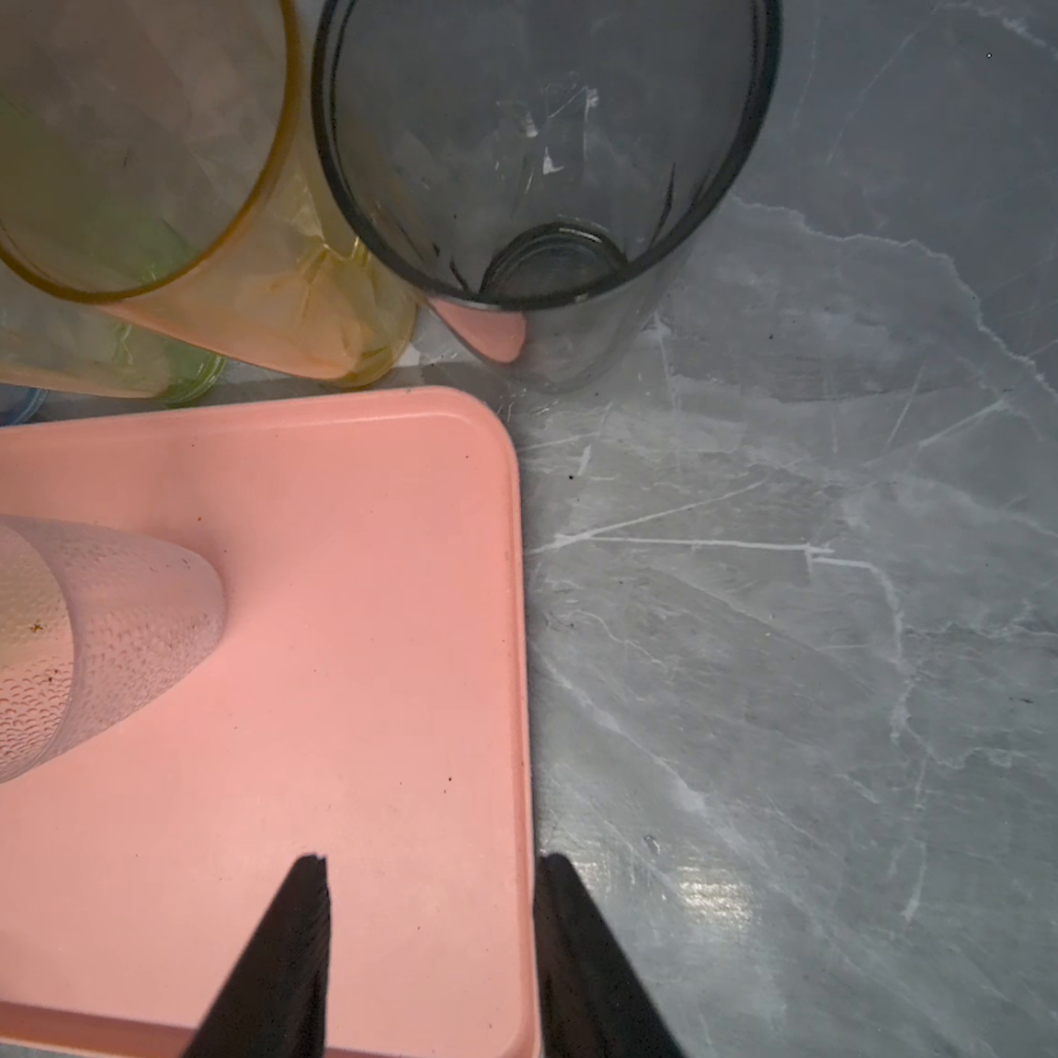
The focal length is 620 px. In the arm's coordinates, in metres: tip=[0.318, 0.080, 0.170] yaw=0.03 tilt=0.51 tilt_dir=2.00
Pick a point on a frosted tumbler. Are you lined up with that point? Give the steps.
Frosted tumbler: at (42, 626)
Going straight down, the gripper lands at: (530, 680)
Offset right in the image: about -0.132 m
Offset up in the image: about 0.027 m
Image right, in the arm's axes = (cos(yaw), sin(yaw)) = (cos(0.03), sin(0.03)) = (1.000, 0.030)
Image up, in the arm's axes = (-sin(yaw), cos(yaw)) = (-0.030, 1.000)
Move = offset right * image right + offset up * image up = -0.132 * (1.000, 0.030) + 0.027 * (-0.030, 1.000) = (-0.133, 0.023) m
Goal = tip + move = (0.318, 0.080) + (-0.133, 0.023) = (0.185, 0.103) m
Length of the move = sqrt((-0.133)^2 + 0.023^2) = 0.135 m
Lined up (within 0.02 m)? 0.135 >= 0.02, so no
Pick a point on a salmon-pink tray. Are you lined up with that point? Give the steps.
Salmon-pink tray: at (42, 909)
Going straight down, the gripper lands at: (530, 680)
Offset right in the image: about -0.236 m
Offset up in the image: about -0.116 m
Image right, in the arm's axes = (cos(yaw), sin(yaw)) = (cos(0.03), sin(0.03)) = (1.000, 0.030)
Image up, in the arm's axes = (-sin(yaw), cos(yaw)) = (-0.030, 1.000)
Move = offset right * image right + offset up * image up = -0.236 * (1.000, 0.030) + (-0.116) * (-0.030, 1.000) = (-0.233, -0.123) m
Goal = tip + move = (0.318, 0.080) + (-0.233, -0.123) = (0.085, -0.043) m
Length of the move = sqrt((-0.233)^2 + (-0.123)^2) = 0.263 m
Lined up (within 0.02 m)? 0.263 >= 0.02, so no
